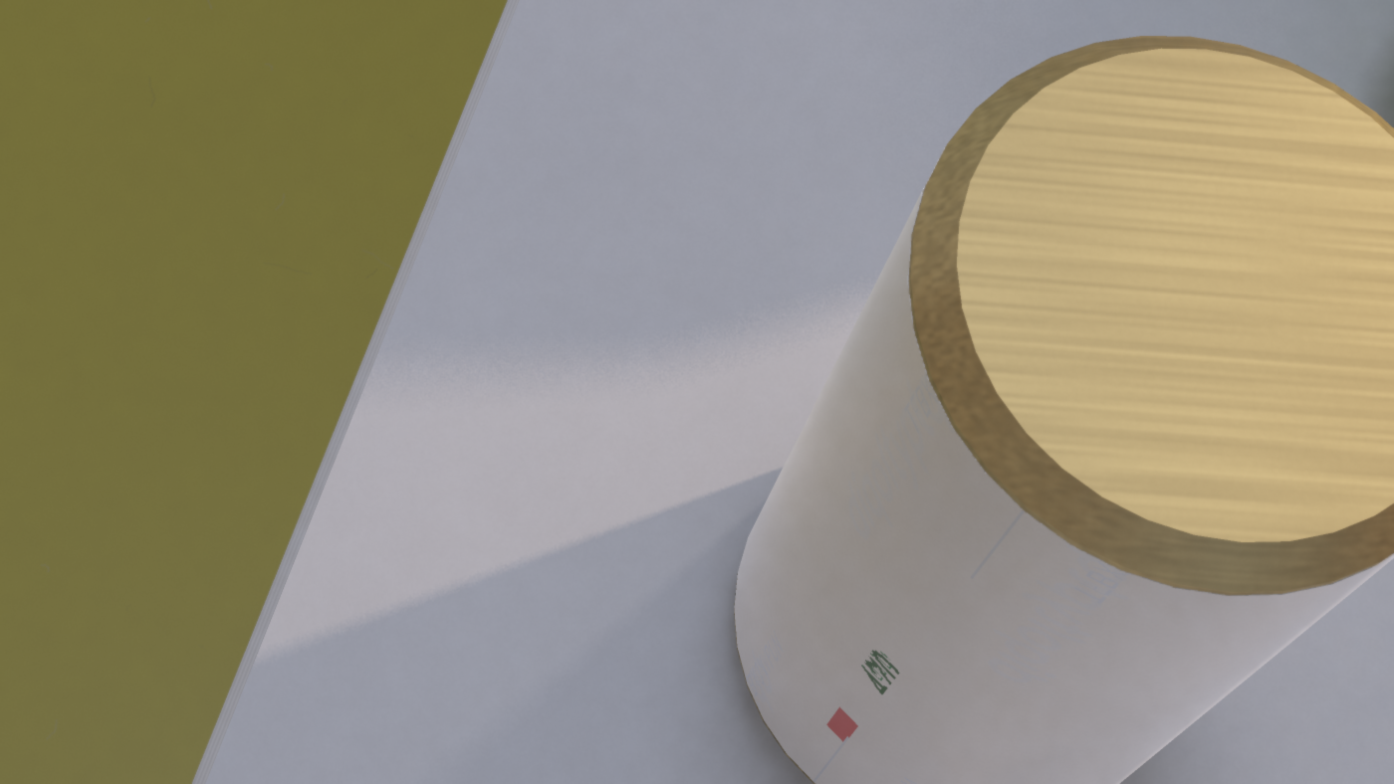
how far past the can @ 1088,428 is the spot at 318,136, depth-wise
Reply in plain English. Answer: by 0.910 meters
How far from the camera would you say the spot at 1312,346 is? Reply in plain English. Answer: I'd say 0.269 meters.
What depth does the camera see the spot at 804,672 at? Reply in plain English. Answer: Roughly 0.341 meters from the viewpoint.
